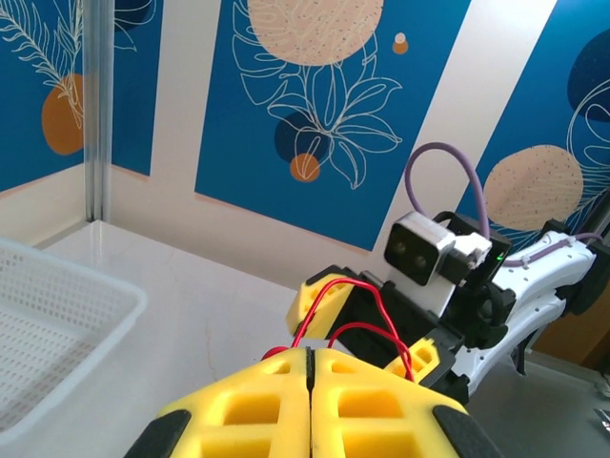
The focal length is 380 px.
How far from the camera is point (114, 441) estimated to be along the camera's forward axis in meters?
0.463

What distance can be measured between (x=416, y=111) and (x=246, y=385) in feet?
2.258

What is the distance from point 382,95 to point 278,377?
679 millimetres

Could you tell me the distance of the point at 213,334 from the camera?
657 mm

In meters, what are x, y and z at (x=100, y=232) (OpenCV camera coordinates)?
(-0.457, 0.009, 0.830)

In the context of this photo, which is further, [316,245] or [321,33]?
[316,245]

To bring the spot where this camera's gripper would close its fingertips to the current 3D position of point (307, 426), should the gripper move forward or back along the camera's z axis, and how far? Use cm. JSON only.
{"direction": "back", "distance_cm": 3.3}

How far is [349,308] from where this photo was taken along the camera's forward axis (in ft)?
0.998

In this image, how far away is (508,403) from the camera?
0.693 metres

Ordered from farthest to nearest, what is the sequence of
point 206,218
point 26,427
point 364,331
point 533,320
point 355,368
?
point 206,218
point 533,320
point 26,427
point 364,331
point 355,368

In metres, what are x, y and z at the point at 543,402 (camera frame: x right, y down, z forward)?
(0.462, 0.336, 0.719)

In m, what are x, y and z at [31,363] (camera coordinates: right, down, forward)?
(-0.381, 0.187, 0.517)

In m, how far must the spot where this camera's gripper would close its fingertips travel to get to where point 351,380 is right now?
0.022

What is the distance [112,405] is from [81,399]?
0.135 feet

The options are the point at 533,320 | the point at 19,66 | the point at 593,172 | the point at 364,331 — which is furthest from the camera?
the point at 593,172

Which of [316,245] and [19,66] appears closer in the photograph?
[19,66]

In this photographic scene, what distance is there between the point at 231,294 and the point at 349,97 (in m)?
0.448

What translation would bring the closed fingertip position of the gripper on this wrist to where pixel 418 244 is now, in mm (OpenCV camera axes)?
(78, -23, 169)

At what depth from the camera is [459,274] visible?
260mm

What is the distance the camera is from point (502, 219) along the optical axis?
0.730 meters

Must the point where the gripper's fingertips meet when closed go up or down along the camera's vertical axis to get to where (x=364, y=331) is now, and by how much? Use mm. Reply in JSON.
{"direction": "down", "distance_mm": 49}

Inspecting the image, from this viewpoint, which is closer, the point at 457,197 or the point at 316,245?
the point at 457,197

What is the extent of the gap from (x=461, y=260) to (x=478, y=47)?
52.1cm

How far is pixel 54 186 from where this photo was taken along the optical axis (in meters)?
0.763

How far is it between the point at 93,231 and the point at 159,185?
0.175m

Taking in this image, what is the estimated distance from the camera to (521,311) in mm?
484

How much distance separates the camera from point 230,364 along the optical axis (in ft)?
2.006
